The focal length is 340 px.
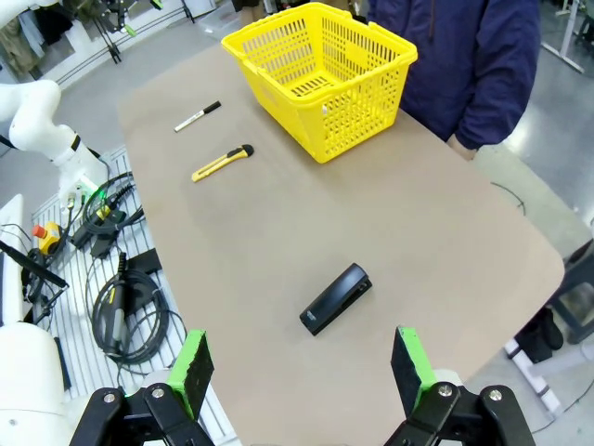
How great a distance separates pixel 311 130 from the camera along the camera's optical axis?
0.55 metres

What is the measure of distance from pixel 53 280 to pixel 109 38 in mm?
3840

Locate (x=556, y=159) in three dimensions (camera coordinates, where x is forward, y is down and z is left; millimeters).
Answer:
(1593, -436, -1583)

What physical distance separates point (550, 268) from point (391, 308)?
0.29m

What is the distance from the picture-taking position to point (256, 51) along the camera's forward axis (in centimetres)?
69.2

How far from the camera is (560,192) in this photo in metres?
1.48

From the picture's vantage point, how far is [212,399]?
0.60m

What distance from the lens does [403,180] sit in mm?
596

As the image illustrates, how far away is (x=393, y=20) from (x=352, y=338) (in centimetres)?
71.8

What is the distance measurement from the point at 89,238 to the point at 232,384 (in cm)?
68.3

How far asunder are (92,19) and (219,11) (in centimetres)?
156.9

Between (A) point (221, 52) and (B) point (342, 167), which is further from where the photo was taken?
(A) point (221, 52)

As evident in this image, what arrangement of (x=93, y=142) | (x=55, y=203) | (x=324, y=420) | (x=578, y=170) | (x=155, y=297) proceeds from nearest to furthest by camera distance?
(x=324, y=420), (x=155, y=297), (x=55, y=203), (x=578, y=170), (x=93, y=142)

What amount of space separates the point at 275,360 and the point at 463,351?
27.9 centimetres

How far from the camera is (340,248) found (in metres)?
0.55

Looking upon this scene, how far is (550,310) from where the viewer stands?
1128 mm

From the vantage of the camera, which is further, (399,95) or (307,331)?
(399,95)

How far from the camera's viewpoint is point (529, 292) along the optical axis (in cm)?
44.6

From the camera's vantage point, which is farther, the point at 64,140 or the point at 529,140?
the point at 529,140

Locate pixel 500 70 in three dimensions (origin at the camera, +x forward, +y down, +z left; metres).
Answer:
(0.567, -0.341, -0.432)

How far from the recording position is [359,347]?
0.46 meters

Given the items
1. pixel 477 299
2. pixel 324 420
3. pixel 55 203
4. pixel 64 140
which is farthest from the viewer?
pixel 55 203

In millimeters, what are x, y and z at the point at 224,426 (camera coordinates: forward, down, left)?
(565, 376, 141)
